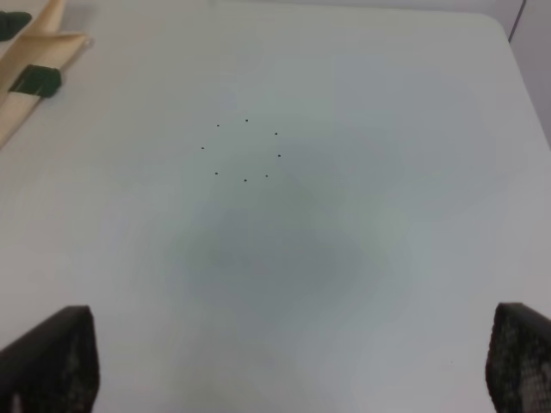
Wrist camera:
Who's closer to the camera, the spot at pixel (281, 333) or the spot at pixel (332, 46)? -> spot at pixel (281, 333)
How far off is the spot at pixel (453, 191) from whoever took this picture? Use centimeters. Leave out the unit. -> 50.2
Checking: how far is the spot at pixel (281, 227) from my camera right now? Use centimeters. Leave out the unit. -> 46.9
